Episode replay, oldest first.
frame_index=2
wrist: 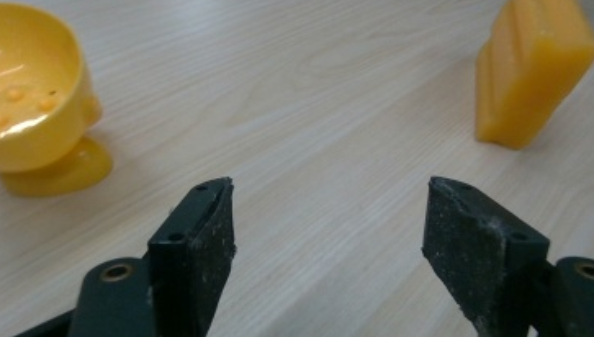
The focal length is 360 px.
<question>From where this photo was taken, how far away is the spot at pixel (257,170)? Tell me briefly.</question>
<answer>19 cm, roughly.</answer>
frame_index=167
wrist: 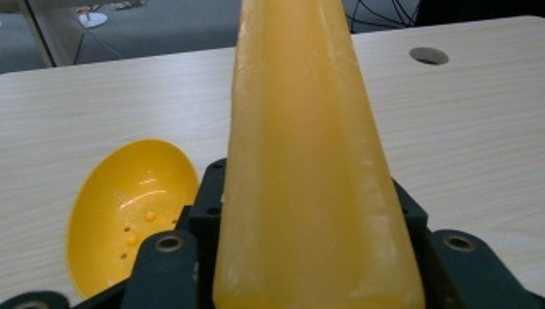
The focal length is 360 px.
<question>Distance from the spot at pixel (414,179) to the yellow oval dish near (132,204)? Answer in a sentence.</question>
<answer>They're about 23 cm apart.</answer>
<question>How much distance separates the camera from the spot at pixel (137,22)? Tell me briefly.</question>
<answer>Estimated at 189 cm.</answer>
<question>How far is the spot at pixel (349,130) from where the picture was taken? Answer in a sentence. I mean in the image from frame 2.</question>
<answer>The depth is 22 cm.</answer>
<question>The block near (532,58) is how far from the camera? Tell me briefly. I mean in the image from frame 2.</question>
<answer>Roughly 18 cm from the viewpoint.</answer>
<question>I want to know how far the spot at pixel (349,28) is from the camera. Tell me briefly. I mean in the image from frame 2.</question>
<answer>Estimated at 31 cm.</answer>
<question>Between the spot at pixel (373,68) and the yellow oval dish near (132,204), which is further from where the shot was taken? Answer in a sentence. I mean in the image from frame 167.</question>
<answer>The more distant is the spot at pixel (373,68).</answer>
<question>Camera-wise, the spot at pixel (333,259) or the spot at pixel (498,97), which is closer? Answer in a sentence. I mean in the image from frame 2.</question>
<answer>It looks like the spot at pixel (333,259) is nearer.</answer>
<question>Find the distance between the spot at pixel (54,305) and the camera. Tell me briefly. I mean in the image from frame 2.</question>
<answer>Estimated at 14 cm.</answer>
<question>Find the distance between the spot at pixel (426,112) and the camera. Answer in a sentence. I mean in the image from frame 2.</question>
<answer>The spot at pixel (426,112) sits about 24 cm away.</answer>
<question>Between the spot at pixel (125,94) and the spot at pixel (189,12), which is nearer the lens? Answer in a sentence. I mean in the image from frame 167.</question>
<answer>Pretty sure it's the spot at pixel (125,94).</answer>
